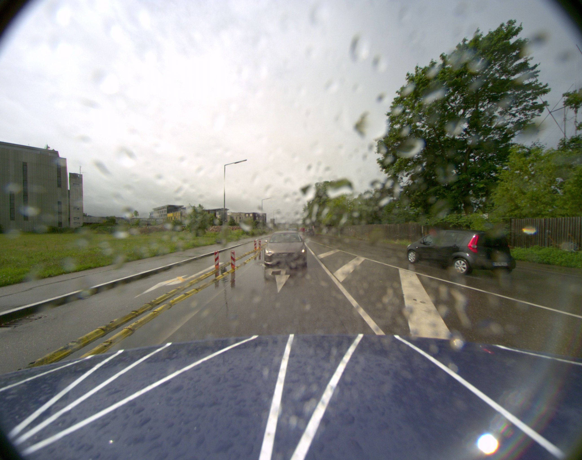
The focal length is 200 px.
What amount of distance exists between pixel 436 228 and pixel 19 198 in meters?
98.0

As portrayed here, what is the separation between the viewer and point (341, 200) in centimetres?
3647

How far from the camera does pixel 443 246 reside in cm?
763

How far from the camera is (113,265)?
8.59 meters

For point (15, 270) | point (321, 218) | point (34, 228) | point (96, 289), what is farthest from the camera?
point (34, 228)

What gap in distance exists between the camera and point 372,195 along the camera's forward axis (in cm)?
7870

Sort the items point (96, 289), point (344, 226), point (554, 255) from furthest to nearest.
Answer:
point (344, 226)
point (554, 255)
point (96, 289)

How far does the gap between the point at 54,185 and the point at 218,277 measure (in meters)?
90.1

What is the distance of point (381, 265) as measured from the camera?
9307 mm

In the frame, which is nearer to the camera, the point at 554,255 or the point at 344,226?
the point at 554,255

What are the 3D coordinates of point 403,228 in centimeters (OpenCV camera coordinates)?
(1070, -31, 1964)

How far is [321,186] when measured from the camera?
4890 cm

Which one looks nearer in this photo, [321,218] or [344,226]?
[344,226]

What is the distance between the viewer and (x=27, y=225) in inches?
2316

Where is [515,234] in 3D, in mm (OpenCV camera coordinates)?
(11555, 127, 10579)

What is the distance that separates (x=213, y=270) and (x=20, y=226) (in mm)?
88814

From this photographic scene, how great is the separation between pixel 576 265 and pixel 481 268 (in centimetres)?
539

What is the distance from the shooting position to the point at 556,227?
901cm

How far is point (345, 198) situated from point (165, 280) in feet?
116

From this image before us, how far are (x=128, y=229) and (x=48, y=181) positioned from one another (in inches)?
1147

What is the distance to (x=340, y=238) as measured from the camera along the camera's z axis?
103 ft

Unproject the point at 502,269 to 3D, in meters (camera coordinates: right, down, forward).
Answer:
(5.92, 1.06, 5.75)

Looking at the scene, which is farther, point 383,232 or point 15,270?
point 383,232
